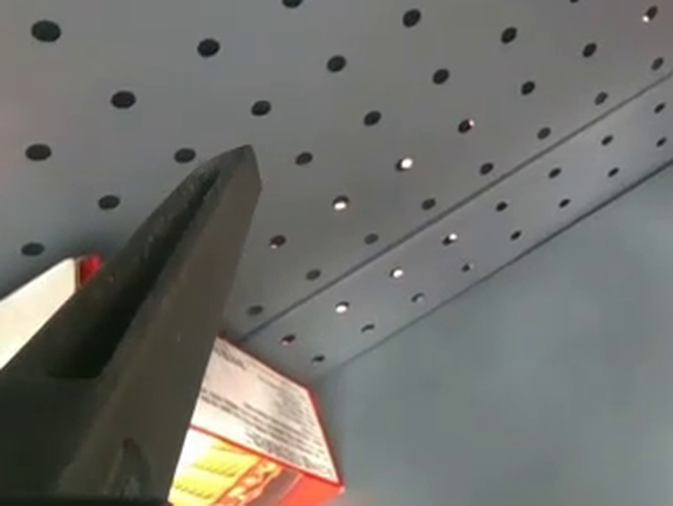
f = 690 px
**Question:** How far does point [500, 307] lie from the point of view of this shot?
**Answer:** ~29.1 centimetres

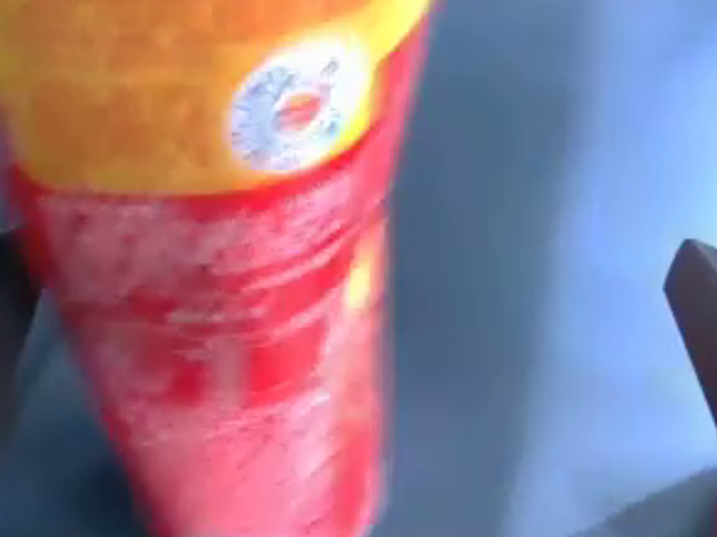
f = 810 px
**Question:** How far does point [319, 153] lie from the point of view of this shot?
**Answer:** ~8.8 centimetres

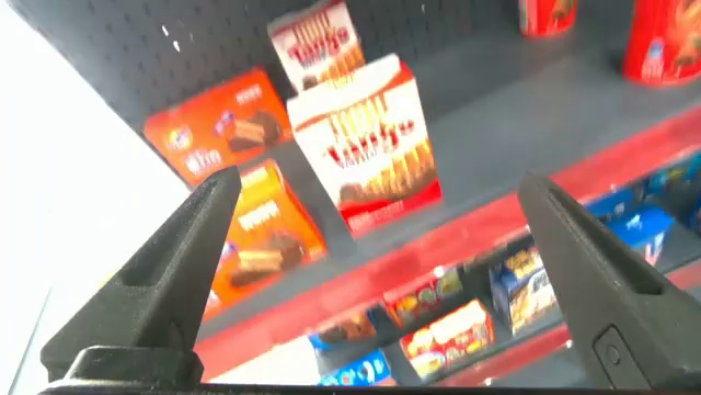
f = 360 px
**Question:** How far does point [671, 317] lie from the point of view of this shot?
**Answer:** ~6.9 centimetres

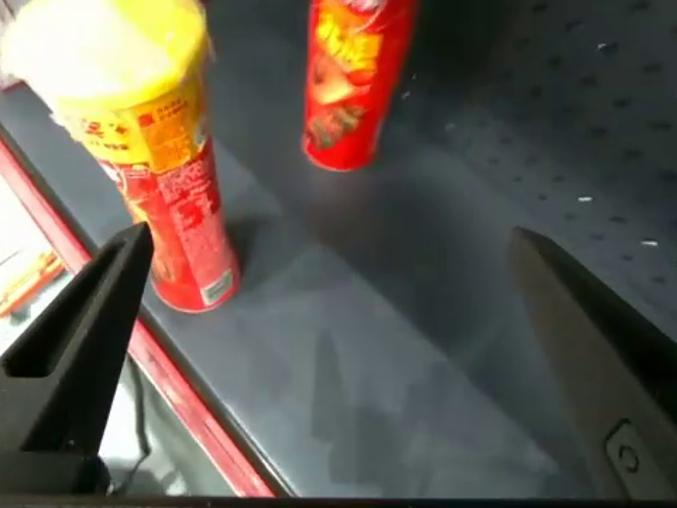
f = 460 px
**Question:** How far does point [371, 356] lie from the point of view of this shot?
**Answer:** ~34.5 centimetres

